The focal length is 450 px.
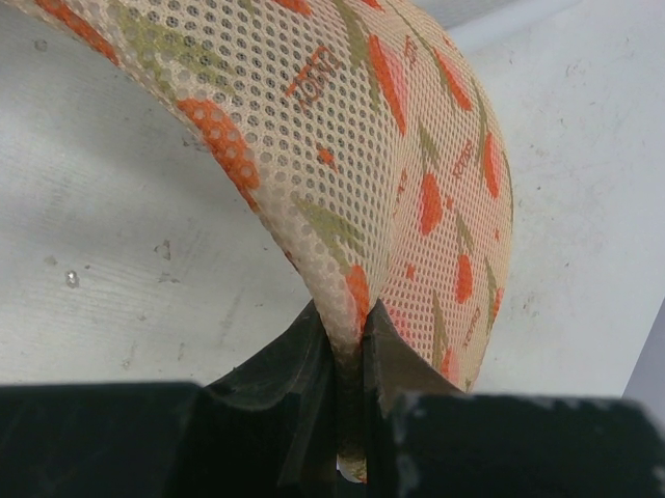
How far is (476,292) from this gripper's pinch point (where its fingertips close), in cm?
7.9

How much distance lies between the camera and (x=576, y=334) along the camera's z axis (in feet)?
1.732

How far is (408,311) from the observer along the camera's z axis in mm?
158

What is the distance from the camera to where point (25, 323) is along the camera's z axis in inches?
12.09

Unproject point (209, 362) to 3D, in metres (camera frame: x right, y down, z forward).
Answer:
(-0.096, 0.089, 0.359)

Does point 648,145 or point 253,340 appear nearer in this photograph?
point 253,340

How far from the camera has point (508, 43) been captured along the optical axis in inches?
16.19

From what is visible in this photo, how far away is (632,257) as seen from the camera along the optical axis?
0.544 meters

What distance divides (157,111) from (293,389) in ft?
0.945

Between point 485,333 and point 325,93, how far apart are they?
5.95 inches

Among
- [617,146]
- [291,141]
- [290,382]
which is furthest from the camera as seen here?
[617,146]

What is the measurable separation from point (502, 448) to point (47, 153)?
334 millimetres

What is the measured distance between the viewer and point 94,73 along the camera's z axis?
296 mm

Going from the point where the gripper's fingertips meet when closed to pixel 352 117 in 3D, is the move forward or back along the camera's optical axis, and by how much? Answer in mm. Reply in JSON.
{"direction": "back", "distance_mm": 34}

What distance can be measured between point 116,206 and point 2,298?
0.089 m

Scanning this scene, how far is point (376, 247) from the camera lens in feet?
0.394

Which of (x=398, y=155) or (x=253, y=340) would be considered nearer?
(x=398, y=155)

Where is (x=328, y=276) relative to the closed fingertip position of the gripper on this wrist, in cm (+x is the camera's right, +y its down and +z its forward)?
(-0.7, -1.3, -4.9)

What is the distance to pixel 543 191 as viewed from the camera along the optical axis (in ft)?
1.522

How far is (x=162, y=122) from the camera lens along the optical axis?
316 millimetres

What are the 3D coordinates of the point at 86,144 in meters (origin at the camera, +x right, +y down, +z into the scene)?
(-0.158, -0.067, 0.301)

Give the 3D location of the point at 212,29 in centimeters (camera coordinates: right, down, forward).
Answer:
(-2.5, -4.6, 9.6)

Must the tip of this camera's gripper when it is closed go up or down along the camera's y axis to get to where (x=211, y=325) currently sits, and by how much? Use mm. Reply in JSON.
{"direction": "down", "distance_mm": 40}

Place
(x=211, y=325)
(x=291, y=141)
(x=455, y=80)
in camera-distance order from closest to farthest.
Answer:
1. (x=291, y=141)
2. (x=455, y=80)
3. (x=211, y=325)

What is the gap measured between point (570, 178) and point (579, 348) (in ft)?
0.703

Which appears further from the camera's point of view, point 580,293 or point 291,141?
point 580,293

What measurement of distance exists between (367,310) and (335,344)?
0.043 ft
